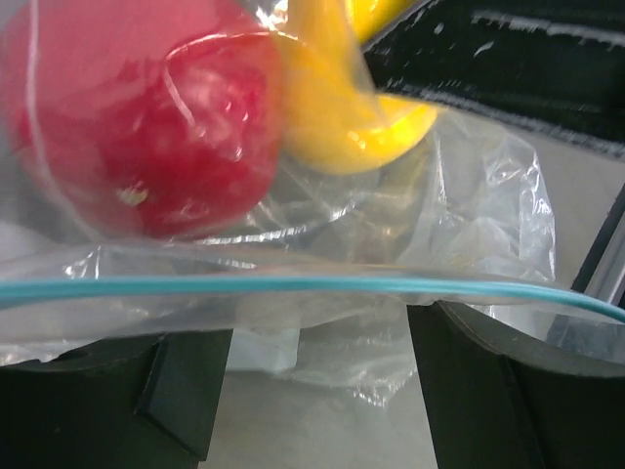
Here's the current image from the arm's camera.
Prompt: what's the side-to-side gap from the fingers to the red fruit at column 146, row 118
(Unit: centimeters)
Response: That's 4.4 cm to the left.

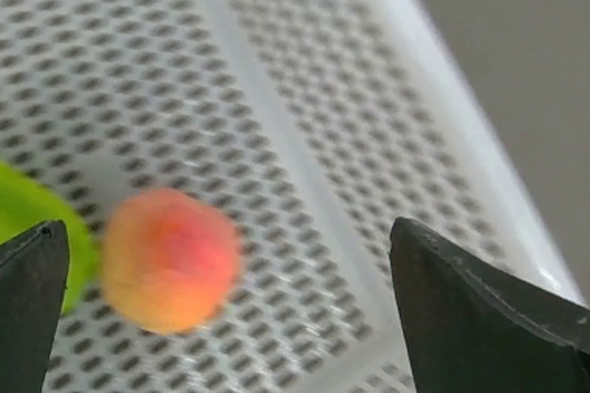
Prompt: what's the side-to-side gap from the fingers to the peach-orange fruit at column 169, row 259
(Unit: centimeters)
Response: That's 2.3 cm to the left.

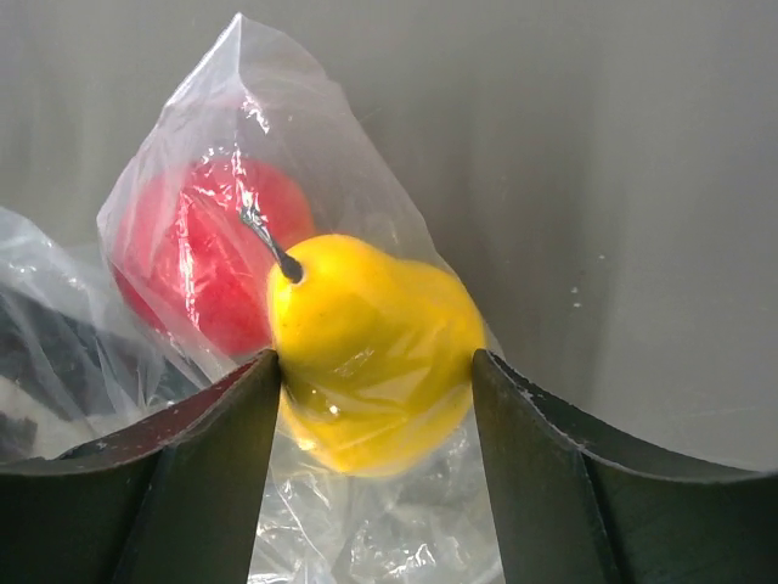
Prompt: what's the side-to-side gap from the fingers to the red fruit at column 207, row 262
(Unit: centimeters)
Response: That's 5.8 cm to the left.

